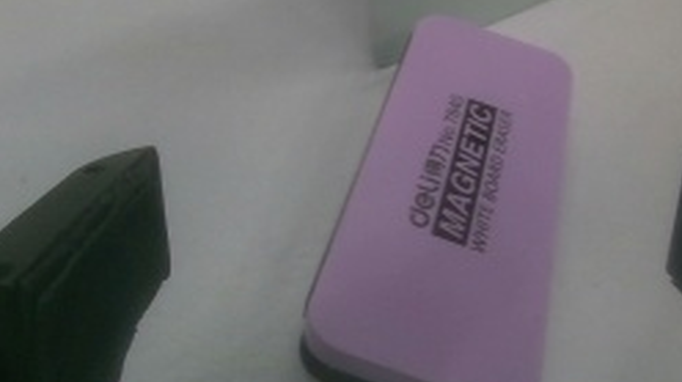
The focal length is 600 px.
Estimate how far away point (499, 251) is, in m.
0.142
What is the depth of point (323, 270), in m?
0.133
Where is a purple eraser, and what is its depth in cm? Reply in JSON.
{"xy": [427, 298], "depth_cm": 13.2}
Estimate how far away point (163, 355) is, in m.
0.141
